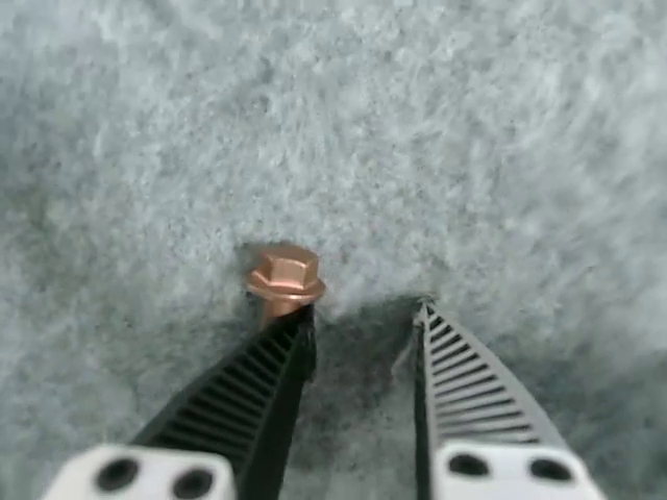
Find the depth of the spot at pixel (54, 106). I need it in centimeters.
Approx. 12.5 cm.
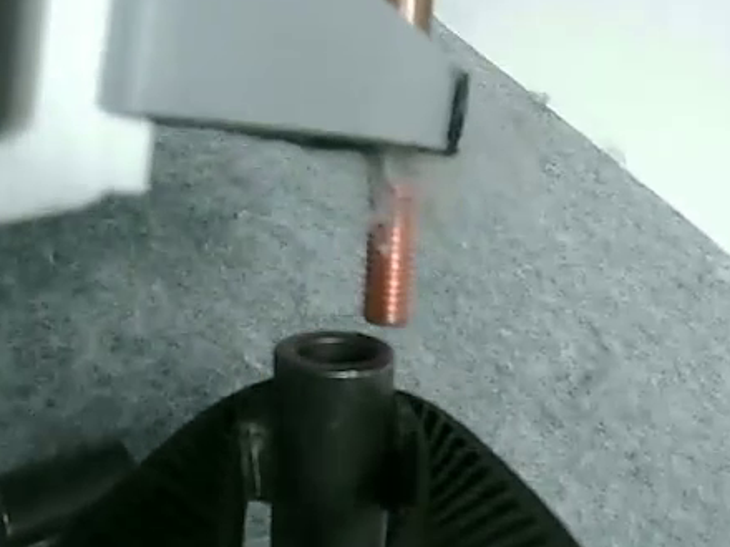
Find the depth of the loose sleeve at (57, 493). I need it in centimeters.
Approx. 19.1 cm.
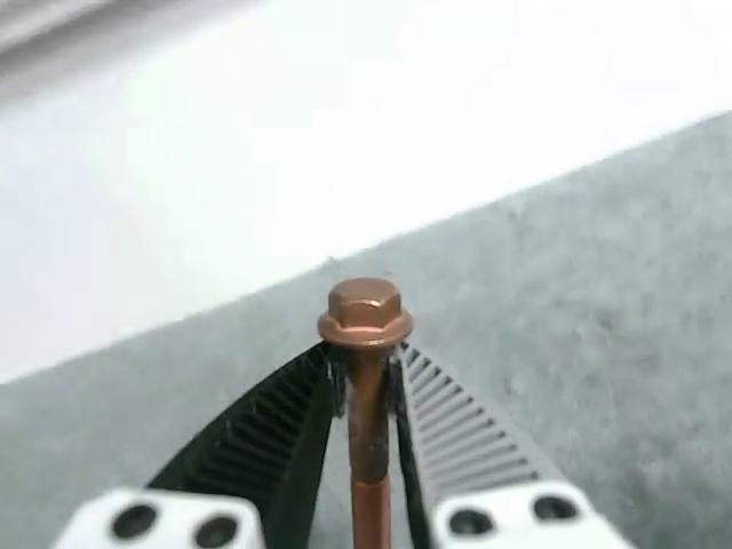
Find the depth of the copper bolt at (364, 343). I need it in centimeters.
Approx. 11.0 cm.
